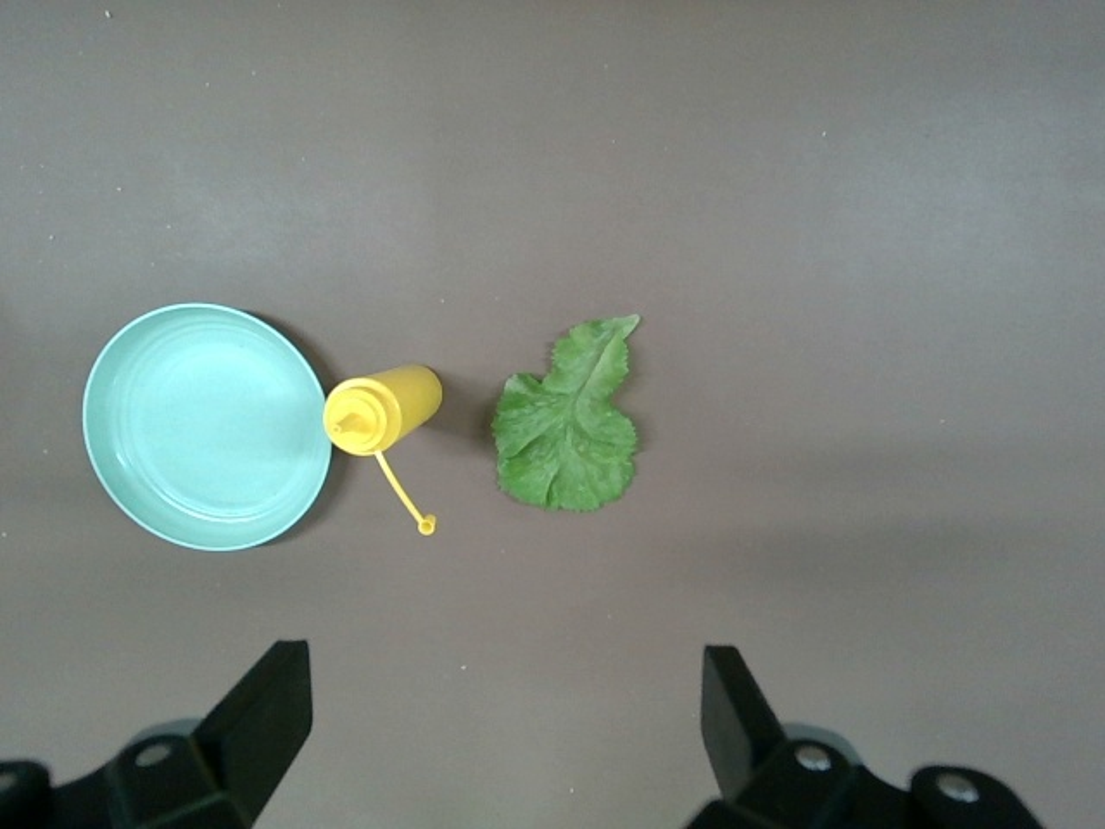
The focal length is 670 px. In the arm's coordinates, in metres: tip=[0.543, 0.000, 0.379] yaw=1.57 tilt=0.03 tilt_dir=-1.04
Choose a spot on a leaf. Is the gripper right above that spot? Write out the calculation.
Leaf: at (565, 444)
Where the gripper would land: (552, 429)
Offset right in the image ~ 0.010 m
Offset up in the image ~ -0.013 m
Image right, in the arm's axes = (cos(yaw), sin(yaw)) = (cos(1.57), sin(1.57)) = (0.001, 1.000)
Image up, in the arm's axes = (-sin(yaw), cos(yaw)) = (-1.000, 0.001)
Move = offset right * image right + offset up * image up = 0.010 * (0.001, 1.000) + (-0.013) * (-1.000, 0.001) = (0.013, 0.010) m
Goal = tip + move = (0.543, 0.000) + (0.013, 0.010) = (0.556, 0.010) m
Distance to move = sqrt(0.013**2 + 0.010**2) = 0.016 m
Lined up (within 0.02 m)? 0.016 < 0.02, so yes
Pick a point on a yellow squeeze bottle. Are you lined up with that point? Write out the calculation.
Yellow squeeze bottle: at (373, 410)
Where the gripper would land: (552, 429)
Offset right in the image ~ -0.099 m
Offset up in the image ~ 0.035 m
Image right, in the arm's axes = (cos(yaw), sin(yaw)) = (cos(1.57), sin(1.57)) = (0.001, 1.000)
Image up, in the arm's axes = (-sin(yaw), cos(yaw)) = (-1.000, 0.001)
Move = offset right * image right + offset up * image up = -0.099 * (0.001, 1.000) + 0.035 * (-1.000, 0.001) = (-0.035, -0.099) m
Goal = tip + move = (0.543, 0.000) + (-0.035, -0.099) = (0.508, -0.099) m
Distance to move = sqrt((-0.035)**2 + (-0.099)**2) = 0.105 m
Lined up (within 0.02 m)? 0.105 >= 0.02, so no
